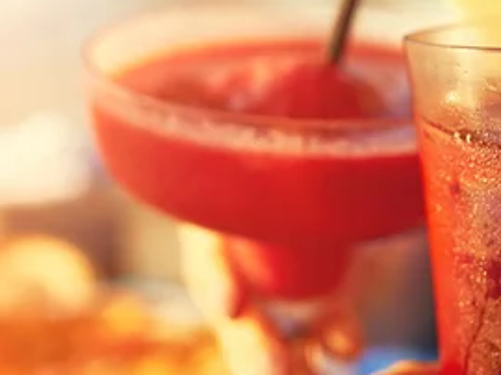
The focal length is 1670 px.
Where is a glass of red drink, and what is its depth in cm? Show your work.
Location: (264, 136)
Endpoints: (93, 39), (416, 225)
Span in the image = √((416 - 93)² + (225 - 39)²) = 373 px
Physical span ≈ 11.6 cm
Depth = focal length × physical span / span in the image = 1670 × 11.6 / 373 = 51.9 cm
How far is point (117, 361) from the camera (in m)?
0.802
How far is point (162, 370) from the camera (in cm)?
77.9
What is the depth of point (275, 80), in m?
0.525
